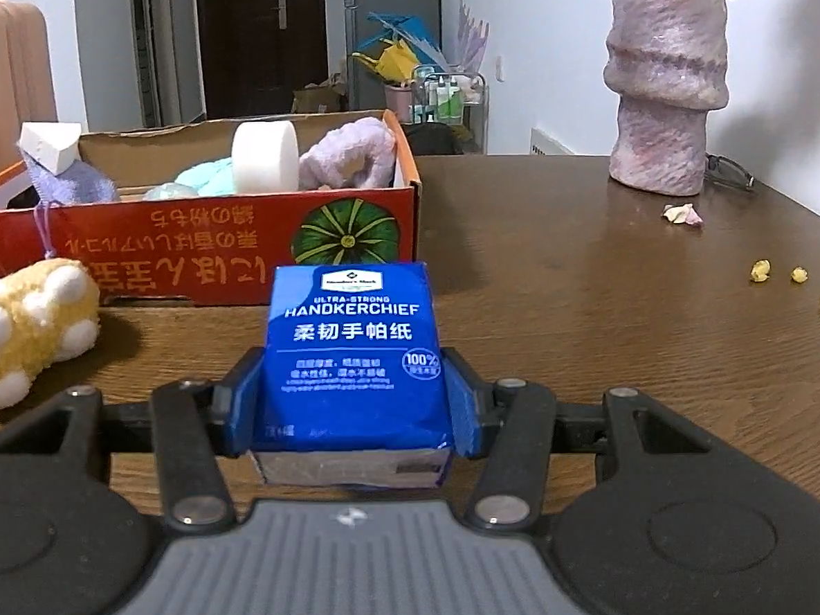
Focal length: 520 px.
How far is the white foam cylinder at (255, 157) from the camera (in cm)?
33.1
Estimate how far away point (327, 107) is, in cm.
417.1
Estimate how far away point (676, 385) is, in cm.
21.3
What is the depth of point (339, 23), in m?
4.471
